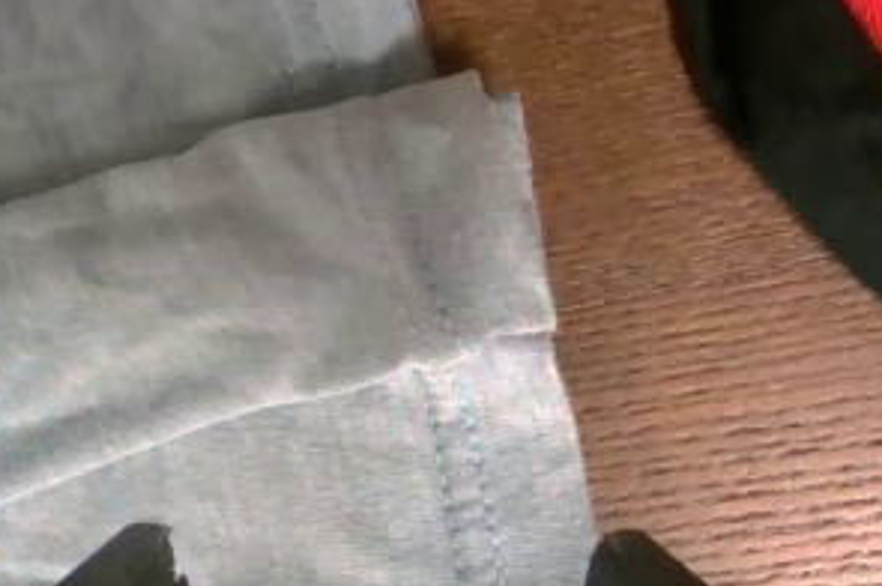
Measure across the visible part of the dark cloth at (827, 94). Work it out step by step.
Physical size ~ 2.2 cm
Edges: (751, 160), (878, 51)
Apparent size = sqrt((878 - 751)**2 + (160 - 51)**2) = 167 px
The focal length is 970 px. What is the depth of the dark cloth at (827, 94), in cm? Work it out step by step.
Distance from the camera = focal length * physical size / apparent size = 970 * 2.2 / 167 = 12.8 cm
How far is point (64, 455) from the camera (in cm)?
15.7
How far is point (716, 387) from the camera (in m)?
0.150
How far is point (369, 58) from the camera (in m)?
0.147
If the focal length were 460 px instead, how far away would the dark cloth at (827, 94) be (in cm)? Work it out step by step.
Distance from the camera = focal length * physical size / apparent size = 460 * 2.2 / 167 = 6.1 cm
